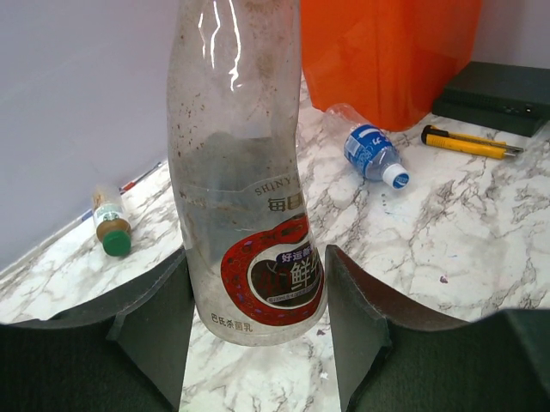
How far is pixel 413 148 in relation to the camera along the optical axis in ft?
1.802

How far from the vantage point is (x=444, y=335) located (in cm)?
4.4

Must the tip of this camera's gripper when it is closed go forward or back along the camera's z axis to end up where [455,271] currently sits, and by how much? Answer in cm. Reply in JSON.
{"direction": "forward", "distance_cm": 23.7}

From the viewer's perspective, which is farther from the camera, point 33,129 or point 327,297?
point 33,129

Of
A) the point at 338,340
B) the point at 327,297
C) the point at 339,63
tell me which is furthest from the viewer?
the point at 339,63

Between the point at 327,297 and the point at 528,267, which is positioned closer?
the point at 327,297

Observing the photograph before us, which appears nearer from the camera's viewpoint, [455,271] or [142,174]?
[455,271]

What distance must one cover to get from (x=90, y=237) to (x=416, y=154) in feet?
1.898

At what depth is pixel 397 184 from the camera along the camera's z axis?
46.0 centimetres

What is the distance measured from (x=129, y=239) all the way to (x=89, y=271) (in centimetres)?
8.5

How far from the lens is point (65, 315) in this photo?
0.075 meters

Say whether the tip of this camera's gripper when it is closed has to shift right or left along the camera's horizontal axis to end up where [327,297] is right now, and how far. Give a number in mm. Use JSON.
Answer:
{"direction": "right", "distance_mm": 27}

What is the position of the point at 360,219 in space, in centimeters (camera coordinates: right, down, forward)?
(11.6, 1.3, 47.4)

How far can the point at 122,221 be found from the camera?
546 millimetres

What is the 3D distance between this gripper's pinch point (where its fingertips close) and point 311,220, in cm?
35.2

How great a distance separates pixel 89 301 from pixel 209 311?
0.145ft

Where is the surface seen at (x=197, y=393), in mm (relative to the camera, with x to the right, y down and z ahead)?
(-88, 199, 362)

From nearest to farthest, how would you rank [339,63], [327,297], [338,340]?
[338,340], [327,297], [339,63]

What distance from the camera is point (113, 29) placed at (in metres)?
0.579

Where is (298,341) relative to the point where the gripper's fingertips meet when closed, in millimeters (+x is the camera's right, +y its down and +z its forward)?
(30, 128, 226)

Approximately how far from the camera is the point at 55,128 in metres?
0.579

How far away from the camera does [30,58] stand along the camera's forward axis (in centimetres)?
52.1

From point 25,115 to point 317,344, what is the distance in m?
0.576

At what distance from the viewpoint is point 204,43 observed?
8.9cm

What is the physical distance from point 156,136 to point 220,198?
0.670 meters

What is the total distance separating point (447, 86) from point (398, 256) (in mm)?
328

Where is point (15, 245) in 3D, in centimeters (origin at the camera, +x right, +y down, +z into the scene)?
(-48.0, 6.4, 60.9)
